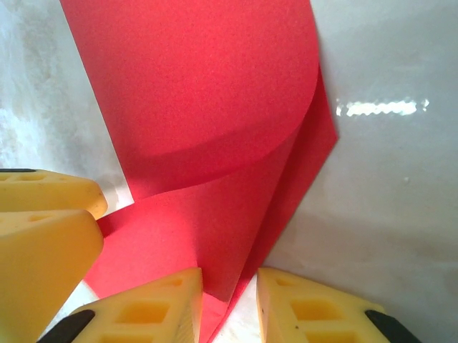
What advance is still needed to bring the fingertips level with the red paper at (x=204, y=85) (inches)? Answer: 0.8 in from the fingertips.
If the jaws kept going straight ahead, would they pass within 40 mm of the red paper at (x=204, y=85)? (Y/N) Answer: N.
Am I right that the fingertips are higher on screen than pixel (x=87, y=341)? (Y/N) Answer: Y.
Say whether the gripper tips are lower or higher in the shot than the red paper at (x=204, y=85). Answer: In the shot, the gripper tips appear lower than the red paper at (x=204, y=85).
